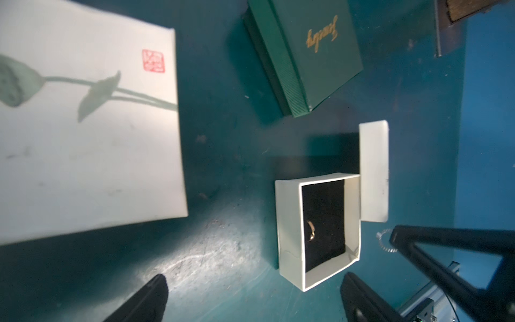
the green jewellery box at (314,55) left-right offset relative to the gripper (cm) ... 4.5 right
the lotus-printed white box at (83,139) left-right offset relative to the gripper (cm) ... 7.0 left
vertical error from the tool axis to the green jewellery box at (314,55), wrist view (cm) ... 9.9 up
camera-to-lotus-printed white box at (83,139) distance (cm) ... 7.3
jaw tips to the green jewellery box at (314,55) forward along the gripper's pointing direction (cm) ... 9.5
tool-frame up/down offset to the lotus-printed white box at (83,139) (cm) ... 6.5 up
